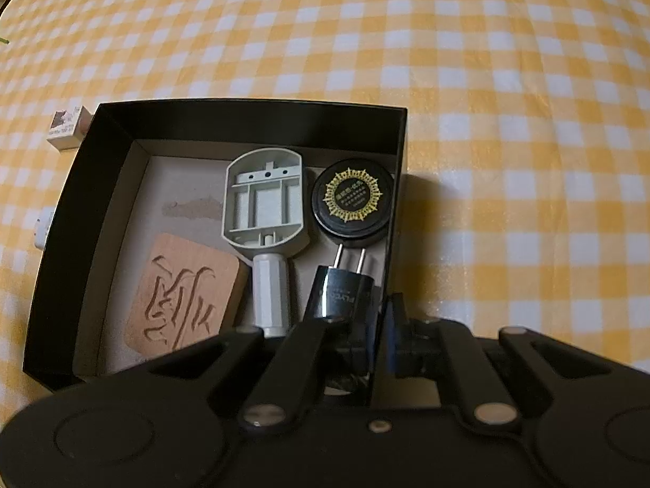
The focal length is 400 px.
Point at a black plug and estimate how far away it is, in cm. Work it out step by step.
Position in the image: (337, 289)
Opposite edges: (314, 277), (370, 293)
Span in the image = √((370 - 314)² + (293 - 277)²) = 58 px
True span ≈ 3.1 cm
Depth = focal length × true span / span in the image = 400 × 3.1 / 58 = 21.4 cm
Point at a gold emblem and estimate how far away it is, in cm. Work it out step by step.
Position in the image: (370, 182)
Opposite edges: (327, 206), (377, 184)
Span in the image = √((377 - 327)² + (206 - 184)²) = 55 px
True span ≈ 3.1 cm
Depth = focal length × true span / span in the image = 400 × 3.1 / 55 = 22.5 cm
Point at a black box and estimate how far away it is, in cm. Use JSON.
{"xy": [143, 153], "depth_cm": 25.8}
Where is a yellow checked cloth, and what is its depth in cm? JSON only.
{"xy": [596, 193], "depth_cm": 23.1}
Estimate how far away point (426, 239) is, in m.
0.231
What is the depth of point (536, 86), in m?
0.261
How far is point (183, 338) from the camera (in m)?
0.197
